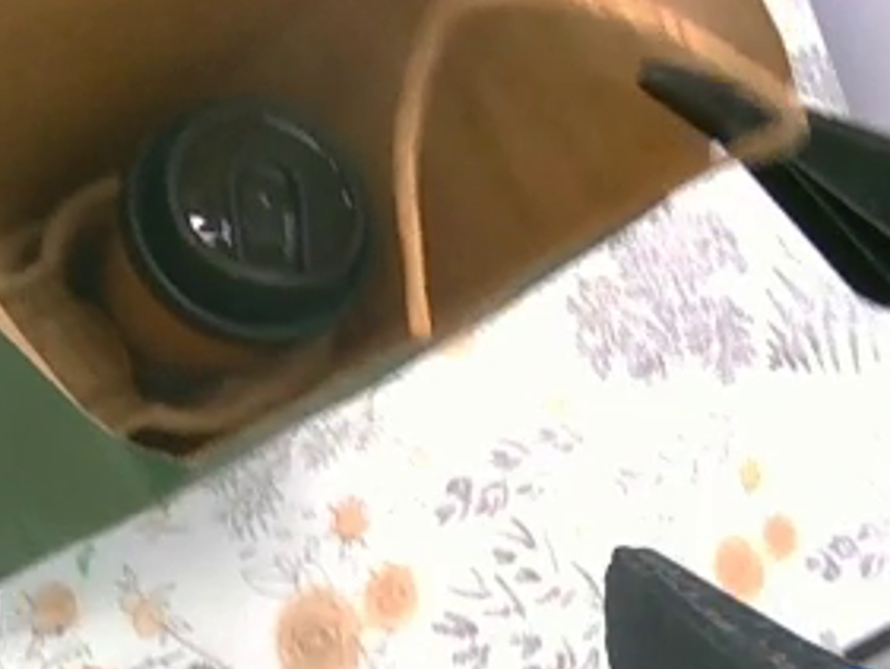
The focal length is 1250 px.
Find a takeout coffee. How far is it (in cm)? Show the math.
Position in the image: (242, 239)
Edge pixels: (103, 286), (358, 182)
Size in pixels = √((358 - 103)² + (286 - 182)²) = 275 px
Actual size ≈ 9.4 cm
Depth = focal length · actual size / size in pixels = 1250 · 9.4 / 275 = 42.7 cm
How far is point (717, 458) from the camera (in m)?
0.669
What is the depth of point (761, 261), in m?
0.722
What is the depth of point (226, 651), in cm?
50.3
